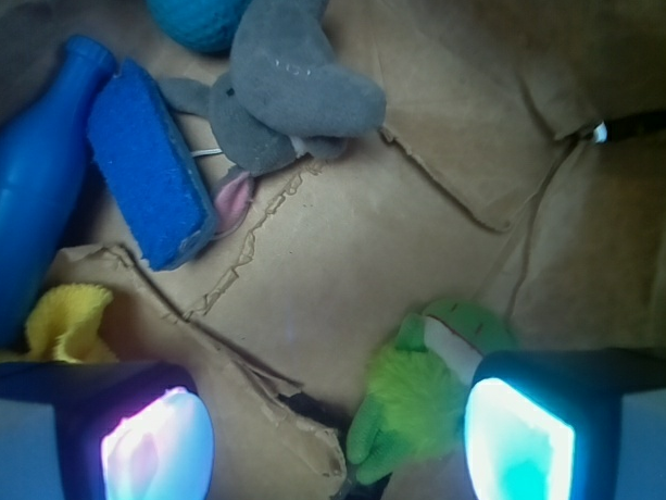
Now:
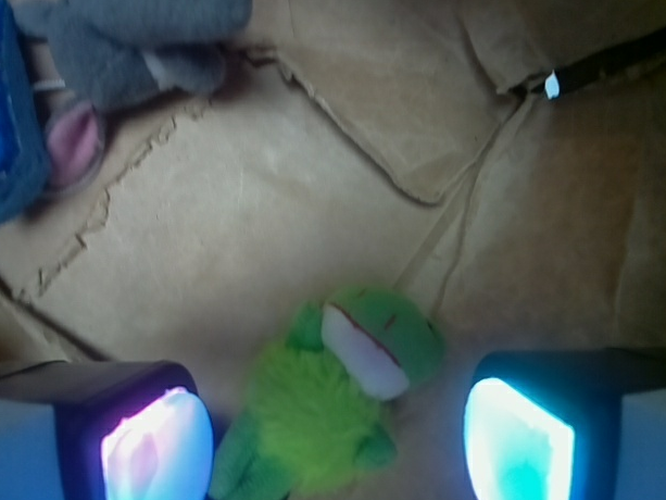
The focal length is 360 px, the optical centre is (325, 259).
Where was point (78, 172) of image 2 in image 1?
[234, 221]
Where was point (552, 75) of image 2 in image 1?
[601, 125]
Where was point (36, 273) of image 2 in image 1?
[202, 298]
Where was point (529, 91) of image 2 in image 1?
[581, 138]
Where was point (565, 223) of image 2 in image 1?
[613, 248]
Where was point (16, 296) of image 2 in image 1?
[187, 316]
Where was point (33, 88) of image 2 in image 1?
[192, 155]
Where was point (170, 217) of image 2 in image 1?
[300, 252]
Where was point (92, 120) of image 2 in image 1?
[246, 183]
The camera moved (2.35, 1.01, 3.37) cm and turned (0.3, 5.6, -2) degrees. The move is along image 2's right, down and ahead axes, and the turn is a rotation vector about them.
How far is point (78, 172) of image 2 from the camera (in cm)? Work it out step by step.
Same point in image 1: (234, 221)
Lens distortion: too large to triangulate
Depth by eye ≈ 10.0 cm
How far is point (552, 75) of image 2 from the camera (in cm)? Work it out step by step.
Same point in image 1: (601, 125)
Lens distortion: too large to triangulate
Depth by eye ≈ 10.4 cm
